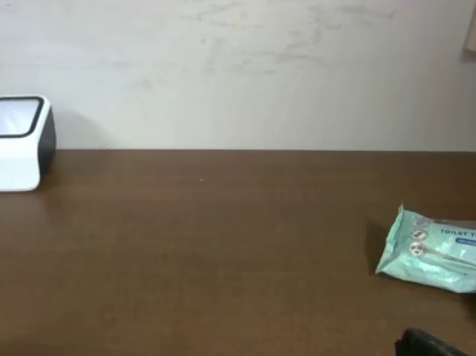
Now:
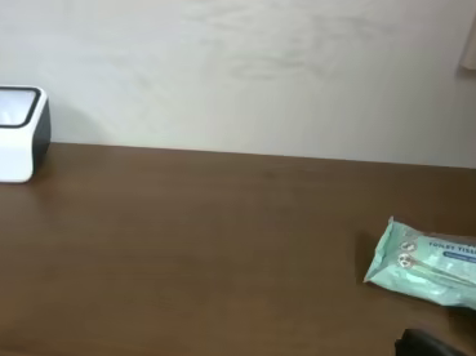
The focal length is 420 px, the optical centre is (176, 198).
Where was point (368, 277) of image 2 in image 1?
[380, 268]
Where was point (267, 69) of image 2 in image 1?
[268, 63]
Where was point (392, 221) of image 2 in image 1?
[402, 209]
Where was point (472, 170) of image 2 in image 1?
out of view
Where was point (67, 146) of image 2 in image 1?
[73, 152]
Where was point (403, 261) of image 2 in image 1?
[414, 249]
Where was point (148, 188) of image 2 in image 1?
[155, 190]
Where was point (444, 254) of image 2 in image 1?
[457, 241]
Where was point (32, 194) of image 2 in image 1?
[41, 201]
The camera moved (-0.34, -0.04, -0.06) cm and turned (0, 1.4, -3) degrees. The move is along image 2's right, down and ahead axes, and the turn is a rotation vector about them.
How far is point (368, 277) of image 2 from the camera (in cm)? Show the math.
In image 1: (380, 268)
Lens distortion: small
Corrected for the turn = (380, 268) rotated by (0, -1.4, 3) degrees = (364, 277)
Shift in x = 364 − 368 = -4 px, too small to triangulate
Estimated depth ≈ 37.0 cm
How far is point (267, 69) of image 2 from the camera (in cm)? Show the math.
In image 1: (268, 63)
Lens distortion: small
Corrected for the turn = (268, 63) rotated by (0, -1.4, 3) degrees = (264, 68)
Shift in x = 264 − 267 = -3 px, too small to triangulate
Estimated depth ≈ 56.6 cm
